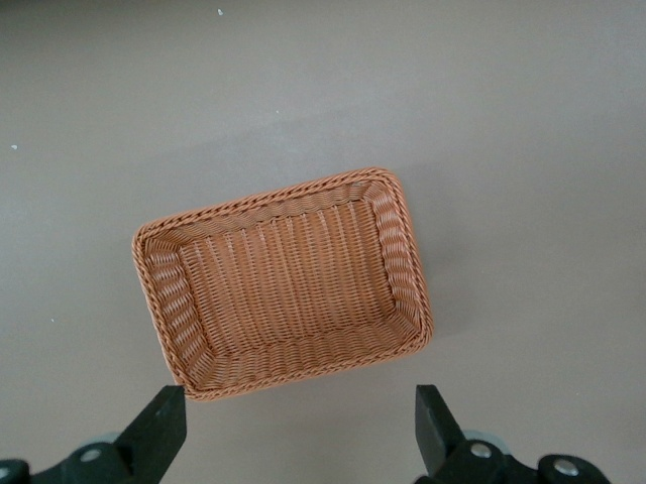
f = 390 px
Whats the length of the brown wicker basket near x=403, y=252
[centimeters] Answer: I'd guess 34.4 centimeters.
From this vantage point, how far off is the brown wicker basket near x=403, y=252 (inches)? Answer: Close to 19.6 inches.
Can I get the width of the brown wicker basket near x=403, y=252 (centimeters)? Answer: Somewhere near 24.3 centimeters.
